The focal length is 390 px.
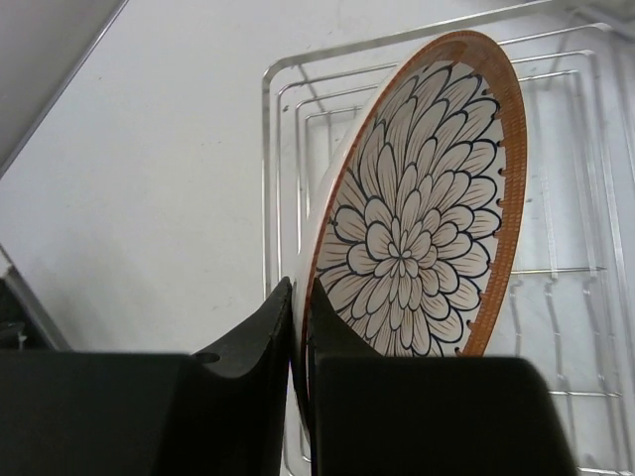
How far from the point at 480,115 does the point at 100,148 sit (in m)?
0.570

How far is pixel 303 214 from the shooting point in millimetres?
466

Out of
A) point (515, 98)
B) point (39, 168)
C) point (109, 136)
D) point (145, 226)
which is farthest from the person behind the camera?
point (39, 168)

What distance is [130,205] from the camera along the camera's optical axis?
0.549m

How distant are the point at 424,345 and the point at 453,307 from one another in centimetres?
3.0

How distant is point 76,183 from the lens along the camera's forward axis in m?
0.587

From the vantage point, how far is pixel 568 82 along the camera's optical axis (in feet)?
1.287

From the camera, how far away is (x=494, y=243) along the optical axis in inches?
8.78

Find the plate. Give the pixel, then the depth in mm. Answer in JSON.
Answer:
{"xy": [417, 238], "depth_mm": 197}

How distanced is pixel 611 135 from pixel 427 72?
330 mm

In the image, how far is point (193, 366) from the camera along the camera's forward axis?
41mm

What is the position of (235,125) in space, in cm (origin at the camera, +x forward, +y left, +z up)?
(51.3, 10.9, 15.7)

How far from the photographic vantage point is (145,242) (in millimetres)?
532

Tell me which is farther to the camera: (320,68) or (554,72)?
(320,68)

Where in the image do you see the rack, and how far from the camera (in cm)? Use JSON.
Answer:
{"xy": [283, 109], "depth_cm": 49.4}

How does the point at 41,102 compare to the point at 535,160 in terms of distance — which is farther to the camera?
the point at 41,102

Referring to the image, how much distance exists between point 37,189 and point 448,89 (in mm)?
673

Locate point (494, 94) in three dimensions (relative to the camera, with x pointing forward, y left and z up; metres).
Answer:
(0.191, -0.088, 0.074)

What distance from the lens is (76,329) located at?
1.807 feet
